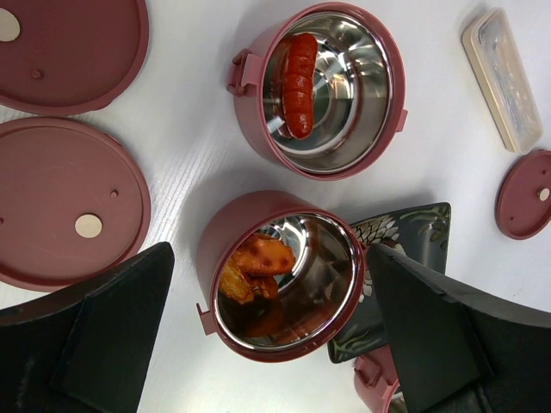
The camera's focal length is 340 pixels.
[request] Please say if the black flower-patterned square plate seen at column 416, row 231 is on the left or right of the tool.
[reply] Should be right.
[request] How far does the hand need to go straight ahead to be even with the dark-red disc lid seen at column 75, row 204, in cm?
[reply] 10.3 cm more.
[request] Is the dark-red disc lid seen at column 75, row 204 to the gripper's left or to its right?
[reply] Should be left.
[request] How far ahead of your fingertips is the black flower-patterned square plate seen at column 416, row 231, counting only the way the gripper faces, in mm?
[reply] Looks like 178 mm.
